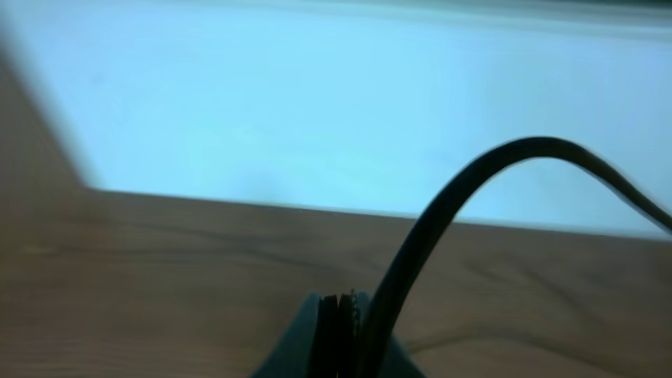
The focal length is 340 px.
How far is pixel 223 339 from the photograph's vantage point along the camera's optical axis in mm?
470

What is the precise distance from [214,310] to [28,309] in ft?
0.863

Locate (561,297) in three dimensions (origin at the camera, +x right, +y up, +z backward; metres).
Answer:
(0.363, -0.177, -0.551)

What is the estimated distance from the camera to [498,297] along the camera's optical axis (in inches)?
21.44

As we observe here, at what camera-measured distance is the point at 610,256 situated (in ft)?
2.039

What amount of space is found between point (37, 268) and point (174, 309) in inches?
9.67

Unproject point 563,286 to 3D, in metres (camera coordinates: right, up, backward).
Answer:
(0.377, -0.162, -0.567)

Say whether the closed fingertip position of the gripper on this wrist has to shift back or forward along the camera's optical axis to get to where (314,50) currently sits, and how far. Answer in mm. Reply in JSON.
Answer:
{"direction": "forward", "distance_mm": 369}

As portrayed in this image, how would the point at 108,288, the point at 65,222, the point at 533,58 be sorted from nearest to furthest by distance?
the point at 533,58
the point at 108,288
the point at 65,222

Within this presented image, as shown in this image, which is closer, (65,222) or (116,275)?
(116,275)

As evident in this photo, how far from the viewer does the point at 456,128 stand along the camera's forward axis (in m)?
0.527

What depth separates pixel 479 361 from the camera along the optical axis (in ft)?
1.535

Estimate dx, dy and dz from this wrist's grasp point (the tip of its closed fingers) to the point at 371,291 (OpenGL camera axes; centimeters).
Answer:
(5.3, -12.8, -44.6)

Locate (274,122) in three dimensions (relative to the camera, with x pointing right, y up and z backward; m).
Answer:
(-0.102, 0.107, -0.543)

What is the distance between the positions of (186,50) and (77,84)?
19.9 centimetres

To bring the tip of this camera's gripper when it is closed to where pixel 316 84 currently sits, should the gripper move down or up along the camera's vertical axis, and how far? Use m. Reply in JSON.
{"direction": "up", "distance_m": 0.186}

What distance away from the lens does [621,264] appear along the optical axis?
23.95 inches

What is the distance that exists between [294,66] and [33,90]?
42.3 centimetres

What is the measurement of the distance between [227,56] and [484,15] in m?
0.343

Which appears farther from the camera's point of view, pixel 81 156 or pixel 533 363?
pixel 81 156

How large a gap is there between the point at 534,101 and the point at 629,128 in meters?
0.156

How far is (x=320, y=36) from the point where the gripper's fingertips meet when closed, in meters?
0.428

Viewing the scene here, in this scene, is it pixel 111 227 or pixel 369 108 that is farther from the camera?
pixel 111 227

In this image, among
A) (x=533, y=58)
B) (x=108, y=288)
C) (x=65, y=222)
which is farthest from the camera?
(x=65, y=222)

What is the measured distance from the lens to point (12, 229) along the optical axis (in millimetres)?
552

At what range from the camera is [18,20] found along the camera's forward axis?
0.467m

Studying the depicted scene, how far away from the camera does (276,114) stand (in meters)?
0.534
